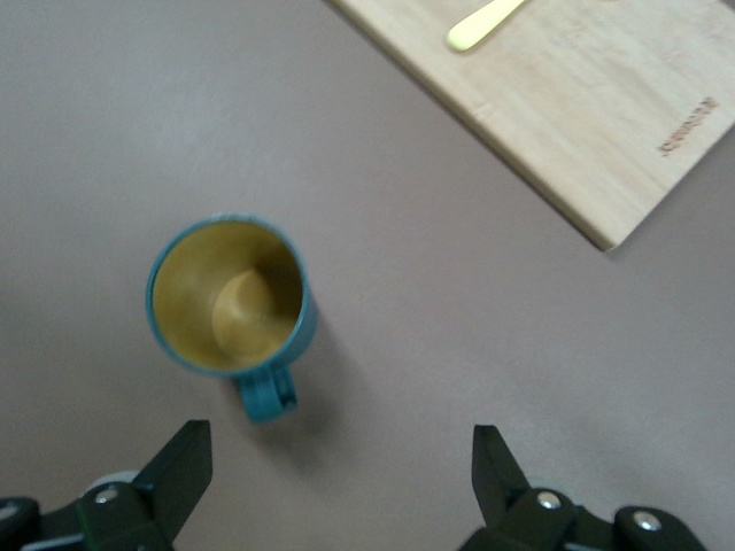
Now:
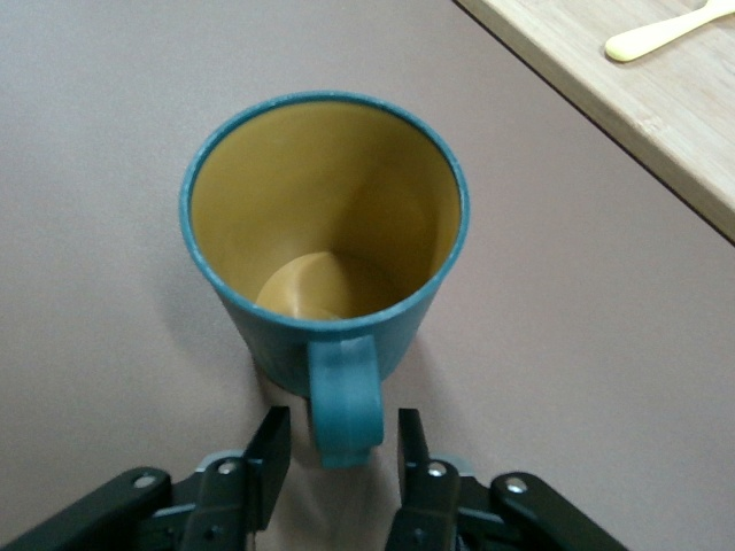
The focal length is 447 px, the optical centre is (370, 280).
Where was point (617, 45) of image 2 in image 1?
[456, 35]
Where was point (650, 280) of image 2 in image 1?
[481, 244]
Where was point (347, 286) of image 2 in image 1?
[270, 292]
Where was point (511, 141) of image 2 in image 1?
[378, 143]
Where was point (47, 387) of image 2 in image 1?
[97, 397]
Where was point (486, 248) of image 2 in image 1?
[364, 242]
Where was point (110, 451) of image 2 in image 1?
[148, 426]
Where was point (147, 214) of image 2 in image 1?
[119, 264]
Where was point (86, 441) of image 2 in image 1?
[132, 423]
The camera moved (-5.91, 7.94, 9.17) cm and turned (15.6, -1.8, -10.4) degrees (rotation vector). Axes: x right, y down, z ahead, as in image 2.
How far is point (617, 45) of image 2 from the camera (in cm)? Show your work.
In image 1: (456, 35)
Lens distortion: small
Without the rotation = (456, 35) rotated by (-15.6, 1.8, 10.4) degrees = (490, 192)
Parallax in y = 192 − 45 = 147 px
Pixels from centre = 192 − 280 = -88 px
Depth = (focal length × move down − pixels from centre × move ahead) / parallax = (447 × 7.94 − (-88) × 9.17) / 147 = (3549.18 − (-806.96)) / 147 = 4356.14 / 147 = 29.6 cm
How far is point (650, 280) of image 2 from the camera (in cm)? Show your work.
In image 1: (481, 244)
Lens distortion: small
Without the rotation = (481, 244) rotated by (-15.6, 1.8, 10.4) degrees = (492, 389)
Parallax in x = 492 − 650 = -158 px
Pixels from centre = 492 − 370 = 122 px
Depth = (focal length × move right − pixels from centre × move ahead) / parallax = (447 × (-5.91) − 122 × 9.17) / (-158) = (-2641.77 − 1118.74) / (-158) = -3760.51 / (-158) = 23.8 cm
